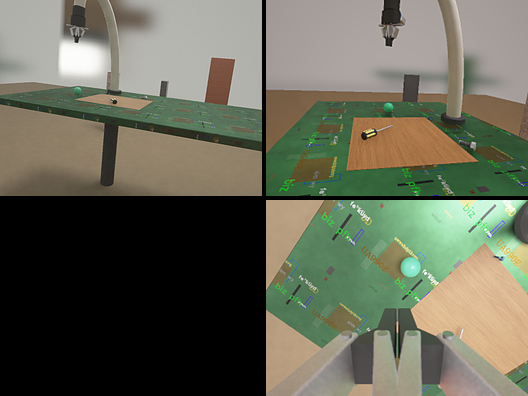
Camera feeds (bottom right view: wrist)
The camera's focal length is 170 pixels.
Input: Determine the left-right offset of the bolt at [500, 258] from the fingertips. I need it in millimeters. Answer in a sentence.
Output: To be in line with the bolt at [500, 258], the fingertips should slide 208 mm right.
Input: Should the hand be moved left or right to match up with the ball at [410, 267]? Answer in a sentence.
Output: Relative to my fingers, the ball at [410, 267] is on my right.
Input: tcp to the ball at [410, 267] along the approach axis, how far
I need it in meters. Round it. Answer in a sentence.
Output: The forward offset of the ball at [410, 267] from the gripper's fingertips along the gripper's axis is 0.23 m.
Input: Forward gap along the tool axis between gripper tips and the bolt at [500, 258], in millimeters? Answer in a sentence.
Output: For the fingertips to be even with the bolt at [500, 258], the arm must advance 252 mm.
